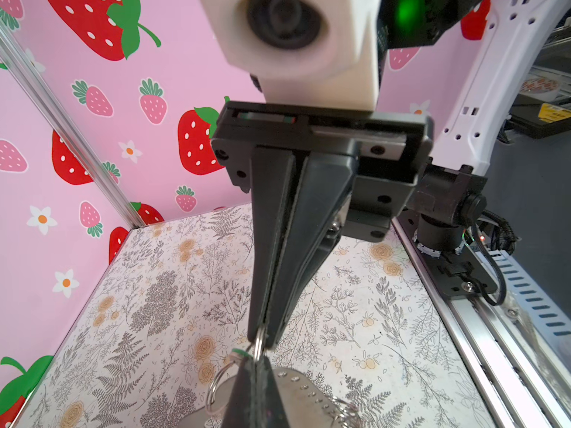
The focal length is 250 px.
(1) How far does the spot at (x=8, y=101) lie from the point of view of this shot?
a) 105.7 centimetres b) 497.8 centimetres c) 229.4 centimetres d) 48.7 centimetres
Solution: d
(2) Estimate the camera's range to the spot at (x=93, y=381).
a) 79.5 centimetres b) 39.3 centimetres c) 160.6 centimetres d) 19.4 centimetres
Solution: b
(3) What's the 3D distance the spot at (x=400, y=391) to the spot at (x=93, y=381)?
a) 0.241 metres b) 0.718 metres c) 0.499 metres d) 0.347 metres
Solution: c
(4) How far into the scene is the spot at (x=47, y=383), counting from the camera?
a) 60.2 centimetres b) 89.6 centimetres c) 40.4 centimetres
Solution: c
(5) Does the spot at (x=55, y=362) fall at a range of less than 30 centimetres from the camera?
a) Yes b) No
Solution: b
